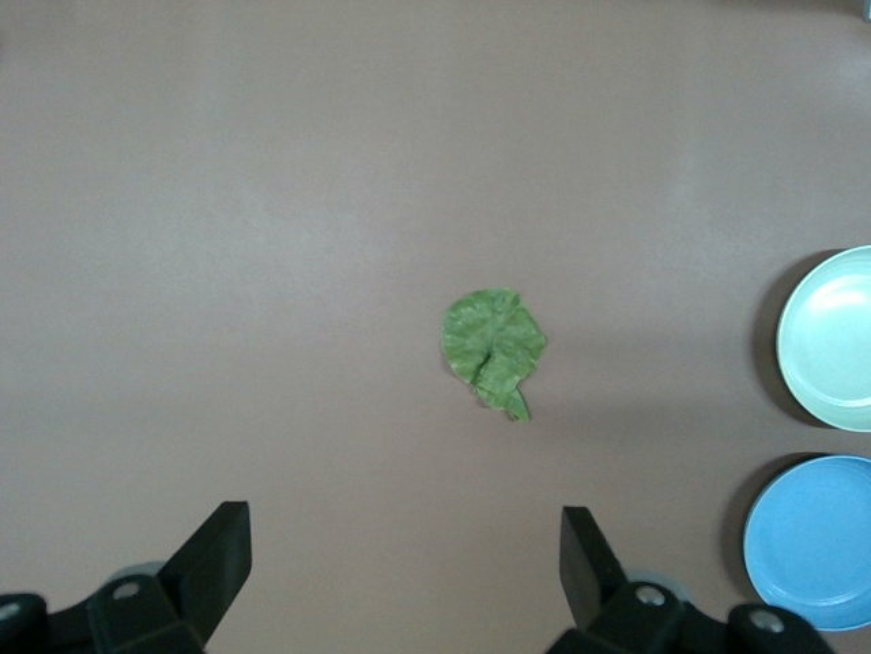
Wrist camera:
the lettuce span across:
0.11 m
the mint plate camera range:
0.57 m
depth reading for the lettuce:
0.57 m
